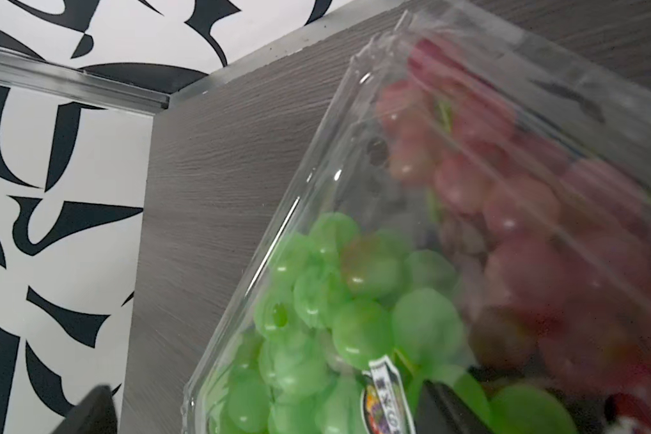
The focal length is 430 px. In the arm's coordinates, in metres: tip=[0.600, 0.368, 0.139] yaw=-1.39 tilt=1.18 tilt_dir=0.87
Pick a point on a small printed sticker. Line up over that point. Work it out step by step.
Small printed sticker: pixel (389, 408)
Where the gripper would land: (279, 402)
Error right in the image ~ 0.000 m
Error up in the image ~ -0.004 m
Image right, in the arm's axes = (cos(yaw), sin(yaw)) = (cos(-1.39), sin(-1.39)) = (0.180, -0.984)
Image up, in the arm's axes = (-sin(yaw), cos(yaw)) = (0.984, 0.180)
Move = error right * image right + error up * image up = 0.000 * (0.180, -0.984) + (-0.004) * (0.984, 0.180) = (-0.004, -0.001) m
Goal = tip + move = (0.600, 0.368) + (-0.004, -0.001) = (0.596, 0.367) m
Length of the move = sqrt((-0.004)**2 + (-0.001)**2) = 0.004 m
Lined up before moving (within 0.02 m)? 0.004 < 0.02, so yes
